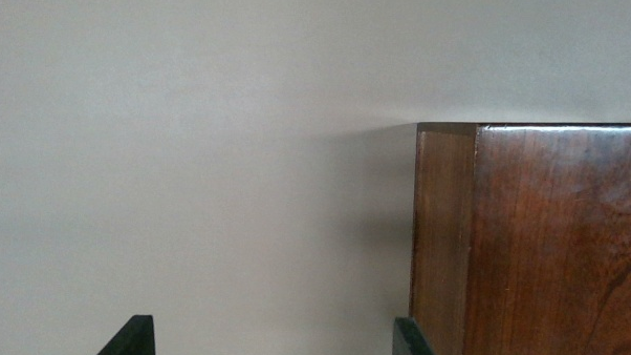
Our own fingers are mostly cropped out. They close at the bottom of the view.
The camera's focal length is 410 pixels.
Q1. Determine the left-right offset of the box at 525,264 from the fingertips. Report lengths in millimeters. No need to be exact.
A1. 219 mm to the right, approximately.

Q2. How far should I advance the hand so its fingertips are level with the box at 525,264? Report lengths in millimeters. No need to be exact.
A2. Estimated 206 mm.

